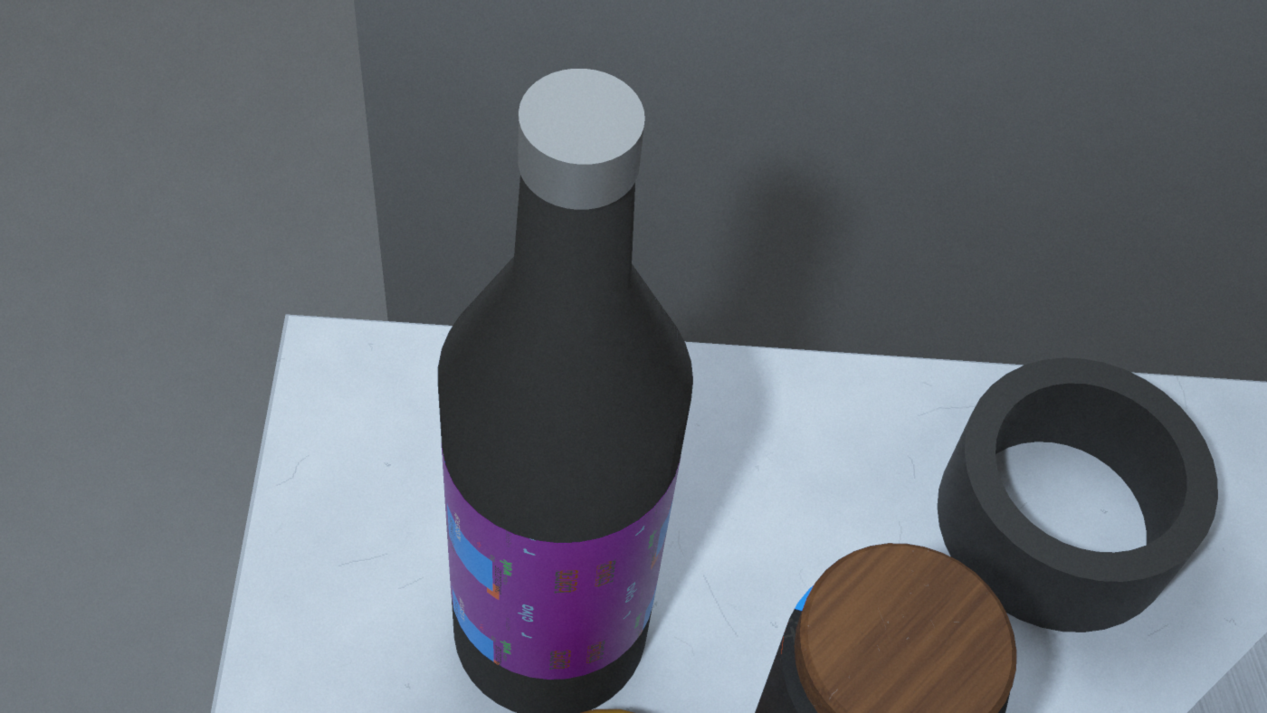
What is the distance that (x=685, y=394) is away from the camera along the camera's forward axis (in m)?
0.473

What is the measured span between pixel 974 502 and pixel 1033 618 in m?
0.058

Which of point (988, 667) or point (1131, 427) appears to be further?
point (1131, 427)

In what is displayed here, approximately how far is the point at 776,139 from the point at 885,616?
0.552m

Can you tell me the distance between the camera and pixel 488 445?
1.504 feet

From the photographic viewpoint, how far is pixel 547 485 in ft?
1.505

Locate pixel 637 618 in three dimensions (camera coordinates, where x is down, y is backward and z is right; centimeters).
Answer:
(9.3, -57.2, 0.1)

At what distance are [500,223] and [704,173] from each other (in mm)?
146

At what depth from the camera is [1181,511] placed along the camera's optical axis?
2.058ft

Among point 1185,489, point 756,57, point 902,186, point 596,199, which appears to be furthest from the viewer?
point 902,186

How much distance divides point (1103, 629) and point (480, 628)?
0.844 ft

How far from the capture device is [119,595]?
158.1cm

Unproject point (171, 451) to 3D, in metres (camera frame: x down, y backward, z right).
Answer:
(0.099, -1.670, -0.478)

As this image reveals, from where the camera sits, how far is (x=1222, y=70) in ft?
3.054

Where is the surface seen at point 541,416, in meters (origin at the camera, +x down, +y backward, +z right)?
(0.017, -0.446, -0.025)

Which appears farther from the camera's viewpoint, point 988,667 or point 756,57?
point 756,57

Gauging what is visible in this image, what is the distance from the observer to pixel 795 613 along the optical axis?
0.506 m

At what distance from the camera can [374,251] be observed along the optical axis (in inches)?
71.88

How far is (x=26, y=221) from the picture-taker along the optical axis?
181.6 centimetres

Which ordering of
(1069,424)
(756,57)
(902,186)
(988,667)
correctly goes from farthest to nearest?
(902,186) → (756,57) → (1069,424) → (988,667)

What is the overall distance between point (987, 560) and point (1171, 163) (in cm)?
45.9

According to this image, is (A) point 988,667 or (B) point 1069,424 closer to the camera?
(A) point 988,667

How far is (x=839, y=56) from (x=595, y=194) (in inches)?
22.79
